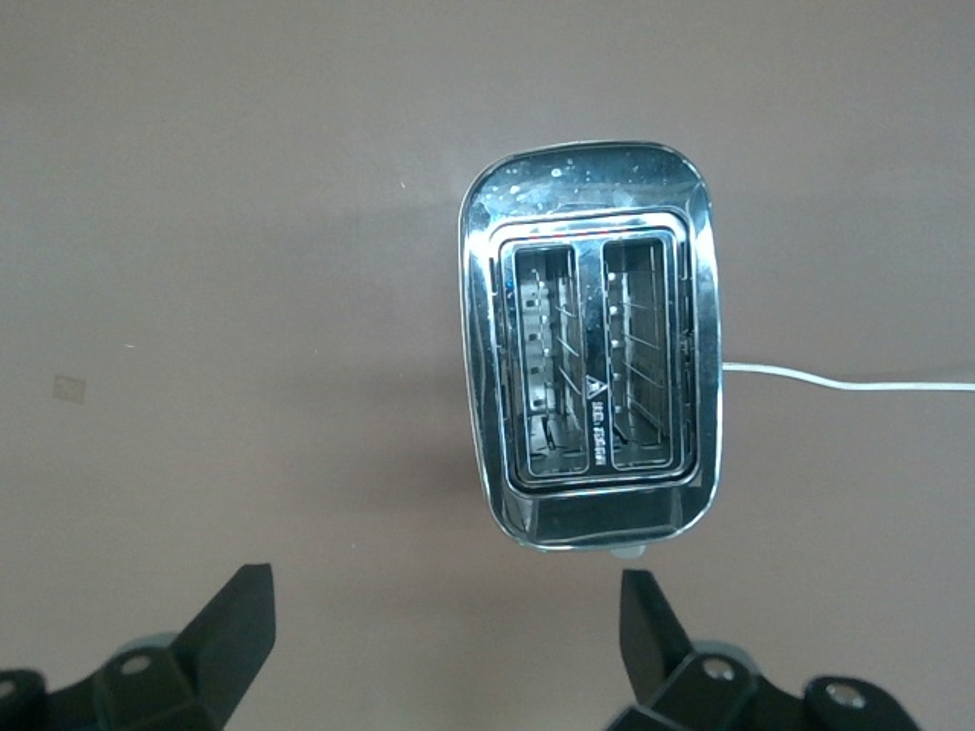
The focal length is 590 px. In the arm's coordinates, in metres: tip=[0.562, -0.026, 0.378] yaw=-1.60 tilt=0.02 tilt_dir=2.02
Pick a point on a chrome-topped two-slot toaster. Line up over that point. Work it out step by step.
Chrome-topped two-slot toaster: at (593, 381)
Going straight down, the gripper lands at: (477, 422)
Offset right in the image ≈ 0.070 m
Offset up in the image ≈ 0.025 m
Image right, in the arm's axes = (cos(yaw), sin(yaw)) = (cos(-1.60), sin(-1.60)) = (-0.029, -1.000)
Image up, in the arm's axes = (-sin(yaw), cos(yaw)) = (1.000, -0.029)
Move = offset right × image right + offset up × image up = 0.070 × (-0.029, -1.000) + 0.025 × (1.000, -0.029) = (0.023, -0.071) m
Target = tip + move = (0.562, -0.026) + (0.023, -0.071) = (0.585, -0.097) m
Distance to move = √(0.023² + (-0.071)²) = 0.075 m
Lined up already (within 0.02 m)? 0.075 ≥ 0.02, so no
